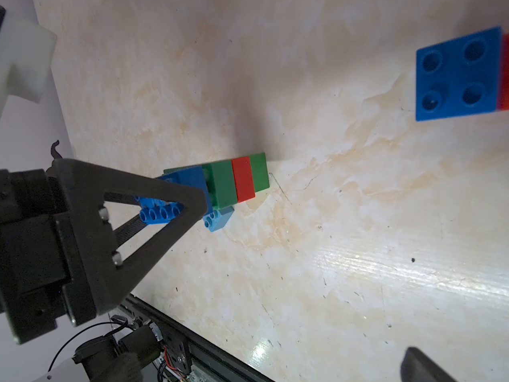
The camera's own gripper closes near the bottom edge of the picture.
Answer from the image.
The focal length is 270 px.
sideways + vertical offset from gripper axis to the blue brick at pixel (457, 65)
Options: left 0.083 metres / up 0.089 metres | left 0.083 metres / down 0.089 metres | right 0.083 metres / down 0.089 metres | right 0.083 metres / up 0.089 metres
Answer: right 0.083 metres / up 0.089 metres
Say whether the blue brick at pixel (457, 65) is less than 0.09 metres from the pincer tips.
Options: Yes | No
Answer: No
